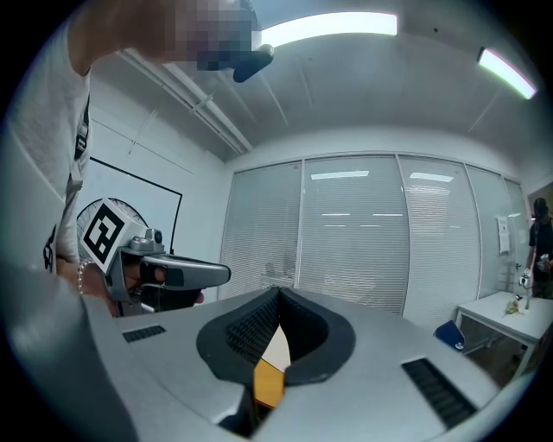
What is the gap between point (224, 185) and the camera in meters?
2.143

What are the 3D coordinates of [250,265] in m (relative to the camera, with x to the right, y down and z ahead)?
(-0.371, 0.589, 1.632)

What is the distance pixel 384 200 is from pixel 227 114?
285.7 centimetres

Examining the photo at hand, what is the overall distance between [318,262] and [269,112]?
8.814ft

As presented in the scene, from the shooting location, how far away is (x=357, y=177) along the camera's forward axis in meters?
1.328

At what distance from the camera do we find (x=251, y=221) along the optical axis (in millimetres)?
1771

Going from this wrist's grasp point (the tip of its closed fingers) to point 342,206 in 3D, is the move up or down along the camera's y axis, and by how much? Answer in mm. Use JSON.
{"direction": "up", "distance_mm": 202}

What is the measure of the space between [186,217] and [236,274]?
3.533 ft

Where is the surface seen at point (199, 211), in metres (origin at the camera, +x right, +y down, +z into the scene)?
(-1.219, -0.131, 1.821)

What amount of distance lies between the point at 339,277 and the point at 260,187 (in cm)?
150.5

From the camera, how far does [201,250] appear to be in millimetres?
1817

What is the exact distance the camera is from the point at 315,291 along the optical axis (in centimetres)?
123.8

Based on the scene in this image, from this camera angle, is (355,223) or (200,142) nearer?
(355,223)

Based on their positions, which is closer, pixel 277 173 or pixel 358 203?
pixel 358 203

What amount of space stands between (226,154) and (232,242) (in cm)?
175.6

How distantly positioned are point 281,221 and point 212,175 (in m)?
1.487

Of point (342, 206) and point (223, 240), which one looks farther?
point (223, 240)

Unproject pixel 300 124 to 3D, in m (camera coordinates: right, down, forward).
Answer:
(0.349, -1.547, 1.815)

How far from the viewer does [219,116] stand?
1364mm

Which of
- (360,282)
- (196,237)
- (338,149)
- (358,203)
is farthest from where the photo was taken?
(196,237)

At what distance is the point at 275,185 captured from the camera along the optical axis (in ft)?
5.711

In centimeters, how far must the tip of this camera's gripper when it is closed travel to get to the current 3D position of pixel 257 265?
159.6

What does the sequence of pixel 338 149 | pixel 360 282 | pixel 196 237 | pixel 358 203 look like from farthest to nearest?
pixel 196 237, pixel 338 149, pixel 358 203, pixel 360 282

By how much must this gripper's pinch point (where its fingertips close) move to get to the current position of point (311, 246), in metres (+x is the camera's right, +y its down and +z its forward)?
(0.362, 0.229, 1.264)

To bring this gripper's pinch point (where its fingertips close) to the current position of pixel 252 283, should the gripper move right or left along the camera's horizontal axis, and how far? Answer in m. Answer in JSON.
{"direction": "left", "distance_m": 0.324}

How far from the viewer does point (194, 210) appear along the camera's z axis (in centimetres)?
175.9

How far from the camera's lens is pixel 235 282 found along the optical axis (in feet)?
5.464
